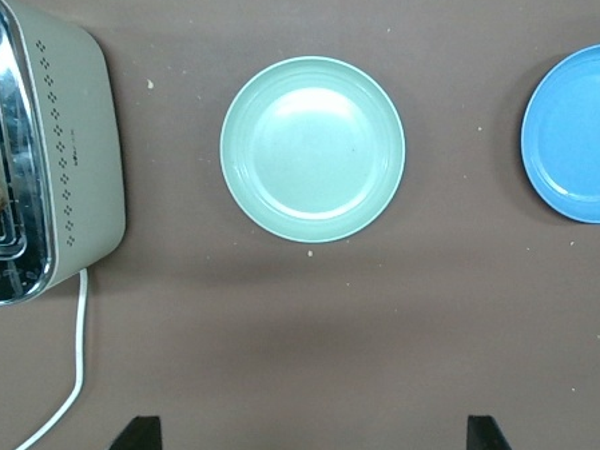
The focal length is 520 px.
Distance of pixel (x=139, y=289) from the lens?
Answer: 617 mm
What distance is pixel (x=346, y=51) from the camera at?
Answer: 562 mm
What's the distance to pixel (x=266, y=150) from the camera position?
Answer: 578 mm
